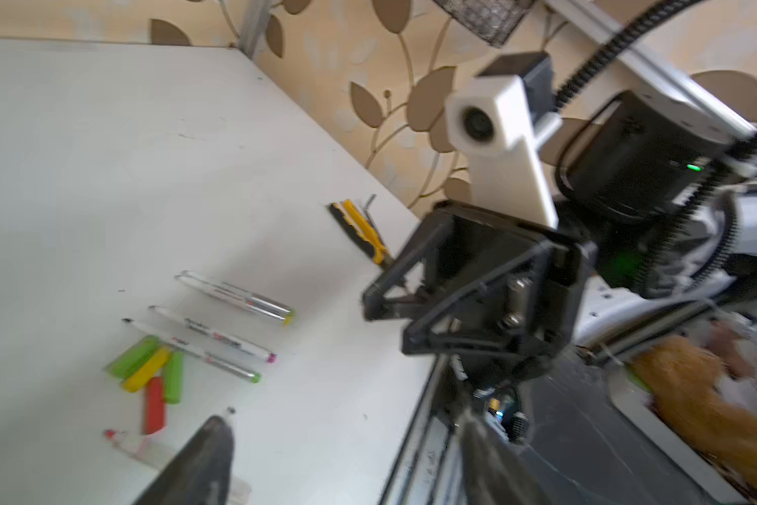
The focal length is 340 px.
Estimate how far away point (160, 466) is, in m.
0.26
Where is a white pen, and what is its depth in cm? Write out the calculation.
Location: (228, 339)
Edges: (152, 305), (275, 359)
Apparent size = √((275 − 152)² + (359 − 305)²) = 134 px
Actual size ≈ 13.2 cm
Depth = focal length × actual size ÷ apparent size = 340 × 13.2 ÷ 134 = 33.5 cm
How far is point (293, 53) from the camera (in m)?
0.81
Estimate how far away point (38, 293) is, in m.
0.29
